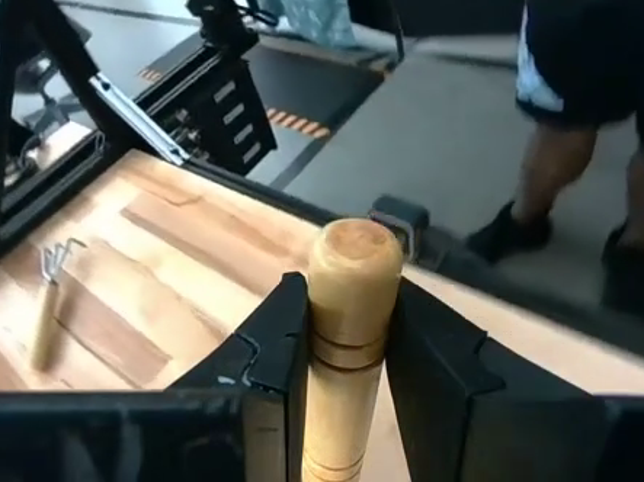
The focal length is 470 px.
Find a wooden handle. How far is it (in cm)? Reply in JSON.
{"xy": [45, 328], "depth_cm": 47.8}
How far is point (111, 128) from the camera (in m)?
0.648
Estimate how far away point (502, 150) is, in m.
1.634
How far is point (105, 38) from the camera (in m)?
3.303
